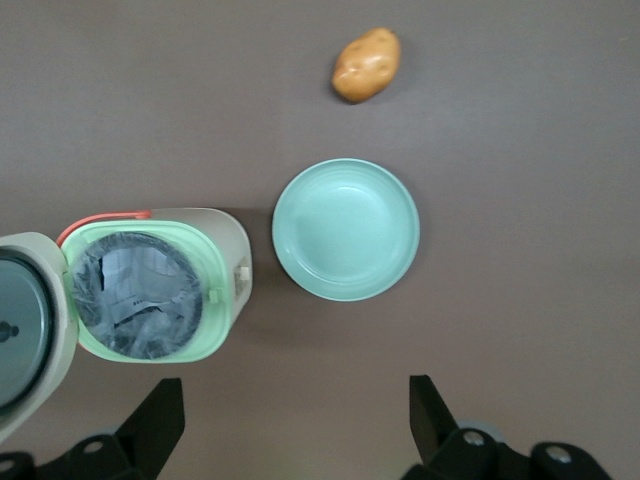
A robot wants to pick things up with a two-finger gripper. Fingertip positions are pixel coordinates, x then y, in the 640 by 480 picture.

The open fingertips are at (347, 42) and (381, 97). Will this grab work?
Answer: Yes

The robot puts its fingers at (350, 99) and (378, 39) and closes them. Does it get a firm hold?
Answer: No

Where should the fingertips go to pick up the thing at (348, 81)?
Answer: [[347, 38], [385, 97]]

